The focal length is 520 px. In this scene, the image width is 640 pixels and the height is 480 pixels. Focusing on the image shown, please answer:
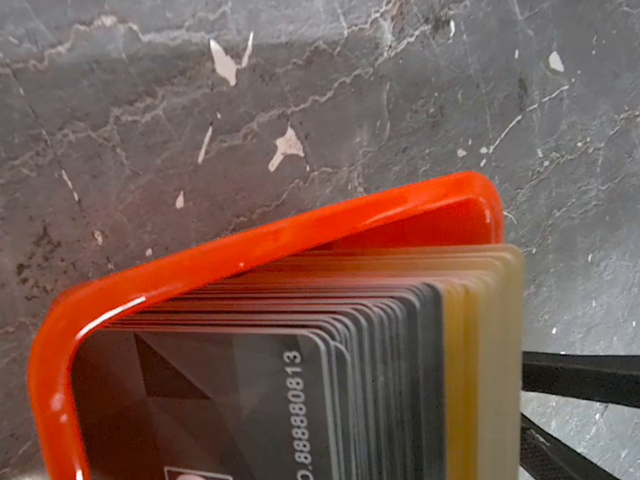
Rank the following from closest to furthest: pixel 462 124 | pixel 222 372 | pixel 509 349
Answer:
pixel 222 372, pixel 509 349, pixel 462 124

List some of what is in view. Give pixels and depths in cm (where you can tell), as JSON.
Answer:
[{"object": "orange tray", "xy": [63, 359]}, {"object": "cards", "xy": [255, 422], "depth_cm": 8.8}]

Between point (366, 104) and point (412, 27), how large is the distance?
24 mm

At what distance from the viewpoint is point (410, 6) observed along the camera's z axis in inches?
5.97

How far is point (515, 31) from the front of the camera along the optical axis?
0.597 ft

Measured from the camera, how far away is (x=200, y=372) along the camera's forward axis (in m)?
0.09

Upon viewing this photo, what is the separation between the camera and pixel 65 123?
0.10m

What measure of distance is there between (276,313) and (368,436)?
26 millimetres

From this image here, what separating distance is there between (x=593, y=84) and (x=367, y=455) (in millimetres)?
170

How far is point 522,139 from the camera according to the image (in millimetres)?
192

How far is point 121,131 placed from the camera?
0.10 meters

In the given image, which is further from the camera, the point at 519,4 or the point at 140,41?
the point at 519,4

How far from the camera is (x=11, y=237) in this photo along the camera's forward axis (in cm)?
8.9

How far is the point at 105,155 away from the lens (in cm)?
10.0

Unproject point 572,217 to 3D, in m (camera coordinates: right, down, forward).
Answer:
(0.088, -0.006, 0.219)

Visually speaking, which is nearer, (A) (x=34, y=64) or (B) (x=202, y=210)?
(A) (x=34, y=64)

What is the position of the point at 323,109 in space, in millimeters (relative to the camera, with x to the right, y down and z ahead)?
(-1, -30, 136)

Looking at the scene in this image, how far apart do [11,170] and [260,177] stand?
5.7 centimetres
